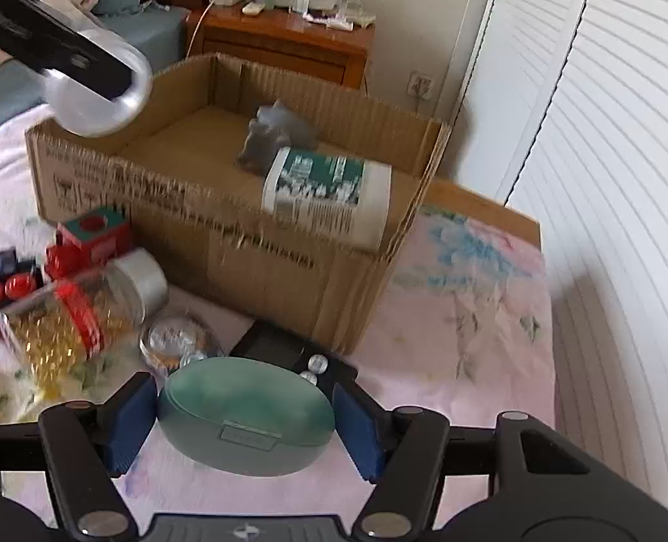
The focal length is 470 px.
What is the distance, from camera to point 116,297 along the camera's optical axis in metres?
0.235

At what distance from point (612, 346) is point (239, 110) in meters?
0.457

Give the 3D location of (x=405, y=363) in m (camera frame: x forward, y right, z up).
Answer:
(0.294, 0.046, -0.057)

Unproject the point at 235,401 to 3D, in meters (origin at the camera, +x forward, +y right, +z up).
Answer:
(0.113, -0.024, -0.032)

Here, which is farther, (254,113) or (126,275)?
(254,113)

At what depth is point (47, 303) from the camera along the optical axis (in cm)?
21.0

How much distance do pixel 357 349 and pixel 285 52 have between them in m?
1.021

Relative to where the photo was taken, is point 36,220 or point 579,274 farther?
point 579,274

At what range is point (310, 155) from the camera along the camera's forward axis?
337 mm

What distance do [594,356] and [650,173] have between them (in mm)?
199

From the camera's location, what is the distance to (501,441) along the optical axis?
0.273ft

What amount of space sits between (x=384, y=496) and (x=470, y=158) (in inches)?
49.66

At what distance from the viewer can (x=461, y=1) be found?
1317 mm

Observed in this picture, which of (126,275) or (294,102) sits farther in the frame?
(294,102)

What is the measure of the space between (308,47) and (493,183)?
55.2cm

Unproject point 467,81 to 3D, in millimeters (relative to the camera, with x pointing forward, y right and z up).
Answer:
(1407, 443, 595)

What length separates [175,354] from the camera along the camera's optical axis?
247 millimetres

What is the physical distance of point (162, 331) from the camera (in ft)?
0.836

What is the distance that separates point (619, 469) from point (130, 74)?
0.470 m

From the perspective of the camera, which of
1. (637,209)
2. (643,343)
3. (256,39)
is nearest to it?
(643,343)

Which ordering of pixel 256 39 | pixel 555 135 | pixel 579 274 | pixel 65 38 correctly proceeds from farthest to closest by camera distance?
pixel 256 39, pixel 555 135, pixel 579 274, pixel 65 38

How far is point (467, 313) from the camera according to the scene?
0.342 m

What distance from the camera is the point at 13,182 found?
342mm
